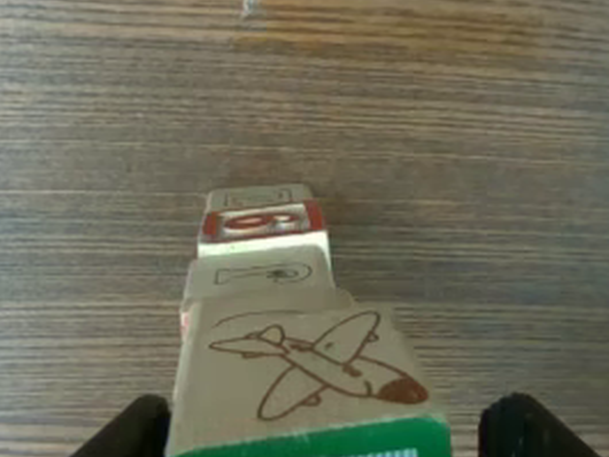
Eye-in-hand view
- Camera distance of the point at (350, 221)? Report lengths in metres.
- 0.229 m
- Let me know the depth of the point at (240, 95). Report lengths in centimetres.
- 21.6 cm
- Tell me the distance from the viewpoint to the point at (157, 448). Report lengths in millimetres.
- 87 mm
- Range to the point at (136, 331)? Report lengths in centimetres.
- 23.4 cm
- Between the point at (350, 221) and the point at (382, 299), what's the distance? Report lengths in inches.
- 1.1 in
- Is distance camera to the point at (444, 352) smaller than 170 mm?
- No
